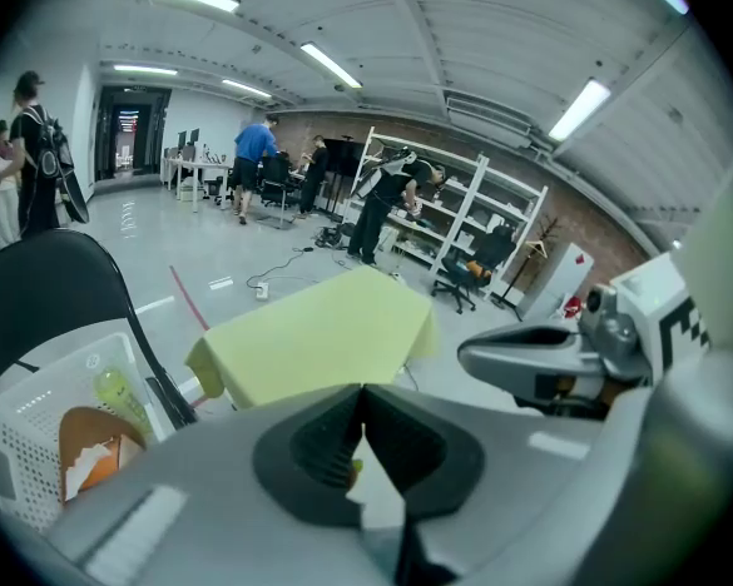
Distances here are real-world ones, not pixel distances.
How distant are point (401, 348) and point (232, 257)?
1728mm

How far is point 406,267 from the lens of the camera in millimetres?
2800

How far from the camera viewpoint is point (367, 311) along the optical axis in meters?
0.816

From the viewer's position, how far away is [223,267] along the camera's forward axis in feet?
4.505

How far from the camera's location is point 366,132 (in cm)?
332.3

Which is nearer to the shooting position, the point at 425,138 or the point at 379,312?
the point at 379,312

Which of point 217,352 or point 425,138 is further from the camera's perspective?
point 425,138

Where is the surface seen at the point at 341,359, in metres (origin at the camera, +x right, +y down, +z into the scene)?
(-0.075, 0.205, 0.555)

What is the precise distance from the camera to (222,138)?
3.294 meters

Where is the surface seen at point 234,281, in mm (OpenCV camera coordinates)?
(-1029, -92, 1293)

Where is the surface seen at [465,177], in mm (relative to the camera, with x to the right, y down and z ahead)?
(1757, -2035, 2813)

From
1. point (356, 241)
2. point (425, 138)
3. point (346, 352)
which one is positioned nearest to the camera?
point (346, 352)

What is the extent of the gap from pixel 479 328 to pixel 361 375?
191.3cm

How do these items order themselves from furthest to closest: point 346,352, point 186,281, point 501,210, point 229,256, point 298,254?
point 501,210
point 298,254
point 229,256
point 186,281
point 346,352

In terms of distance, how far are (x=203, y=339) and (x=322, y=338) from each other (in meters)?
0.363

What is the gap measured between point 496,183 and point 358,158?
2.602m

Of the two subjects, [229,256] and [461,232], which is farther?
[461,232]

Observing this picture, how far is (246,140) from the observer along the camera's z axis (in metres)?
1.848

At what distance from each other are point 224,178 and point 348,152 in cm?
240.1

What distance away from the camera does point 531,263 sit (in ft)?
8.795

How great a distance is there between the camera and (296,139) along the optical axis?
407.4 centimetres

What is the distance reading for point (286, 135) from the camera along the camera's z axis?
163.79 inches

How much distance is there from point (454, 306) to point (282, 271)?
1.971m
